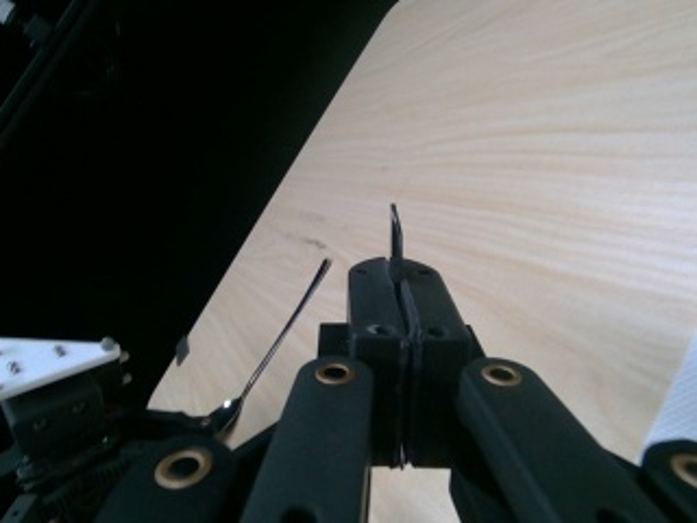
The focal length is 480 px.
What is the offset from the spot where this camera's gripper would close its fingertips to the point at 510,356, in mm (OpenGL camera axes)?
(66, -36, -101)

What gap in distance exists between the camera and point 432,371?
0.259 ft

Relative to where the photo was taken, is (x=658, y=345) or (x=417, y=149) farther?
(x=417, y=149)

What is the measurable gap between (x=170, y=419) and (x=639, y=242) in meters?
0.27

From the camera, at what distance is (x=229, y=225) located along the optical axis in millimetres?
1147

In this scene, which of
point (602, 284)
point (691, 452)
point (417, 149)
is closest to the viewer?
point (691, 452)

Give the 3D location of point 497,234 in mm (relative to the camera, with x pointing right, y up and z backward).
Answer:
(81, 15, -259)

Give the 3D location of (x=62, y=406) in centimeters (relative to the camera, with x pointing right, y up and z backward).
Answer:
(-14.5, -7.3, -23.6)

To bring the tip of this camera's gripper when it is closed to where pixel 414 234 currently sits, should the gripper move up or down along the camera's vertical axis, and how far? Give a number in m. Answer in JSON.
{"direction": "up", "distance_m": 0.025}

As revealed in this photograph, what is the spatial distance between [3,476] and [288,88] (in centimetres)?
105.2

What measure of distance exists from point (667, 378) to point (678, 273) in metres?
0.04

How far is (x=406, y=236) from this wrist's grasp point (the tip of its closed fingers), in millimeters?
215

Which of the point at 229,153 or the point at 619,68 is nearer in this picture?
the point at 619,68

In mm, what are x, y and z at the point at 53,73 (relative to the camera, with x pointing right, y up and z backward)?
(-586, 374, -923)

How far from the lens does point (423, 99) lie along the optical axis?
40.9cm

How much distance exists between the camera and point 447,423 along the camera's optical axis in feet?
0.27

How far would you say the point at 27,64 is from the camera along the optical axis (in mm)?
914

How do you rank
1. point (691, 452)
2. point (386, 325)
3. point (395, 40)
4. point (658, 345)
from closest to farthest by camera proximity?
point (691, 452) < point (386, 325) < point (658, 345) < point (395, 40)

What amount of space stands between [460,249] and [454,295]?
30 millimetres

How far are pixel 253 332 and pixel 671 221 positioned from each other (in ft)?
1.11

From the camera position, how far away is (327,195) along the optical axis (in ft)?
1.52

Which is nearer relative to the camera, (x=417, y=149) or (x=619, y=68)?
(x=619, y=68)

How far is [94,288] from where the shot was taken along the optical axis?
103.0cm

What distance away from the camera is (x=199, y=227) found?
1116 millimetres

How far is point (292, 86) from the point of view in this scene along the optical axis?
115.0 centimetres

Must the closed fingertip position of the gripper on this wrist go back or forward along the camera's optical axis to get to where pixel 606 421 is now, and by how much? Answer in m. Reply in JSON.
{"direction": "forward", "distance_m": 0.057}

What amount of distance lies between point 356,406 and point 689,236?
175 mm
